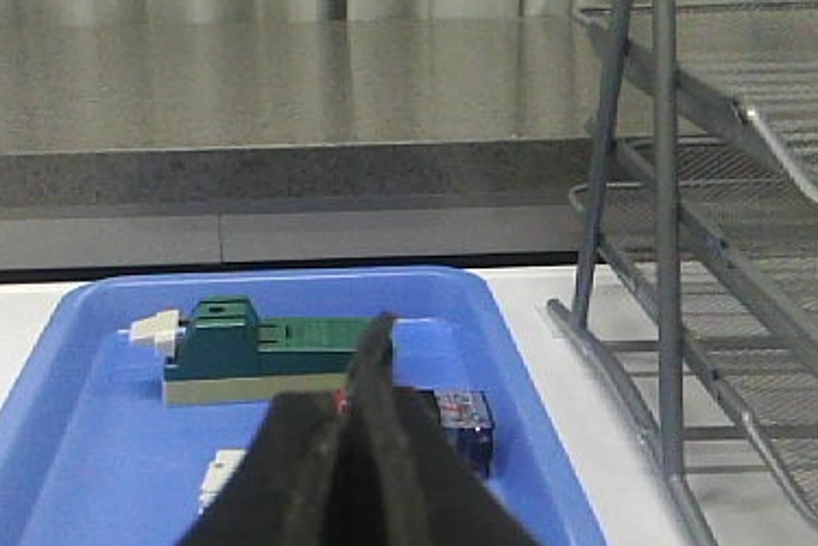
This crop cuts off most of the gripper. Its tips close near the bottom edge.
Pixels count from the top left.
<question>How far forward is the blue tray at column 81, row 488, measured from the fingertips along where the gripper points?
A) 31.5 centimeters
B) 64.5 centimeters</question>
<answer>A)</answer>
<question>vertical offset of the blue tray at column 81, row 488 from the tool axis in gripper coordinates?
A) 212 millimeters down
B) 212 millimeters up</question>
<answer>A)</answer>
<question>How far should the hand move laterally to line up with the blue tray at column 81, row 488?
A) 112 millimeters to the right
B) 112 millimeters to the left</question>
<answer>B)</answer>
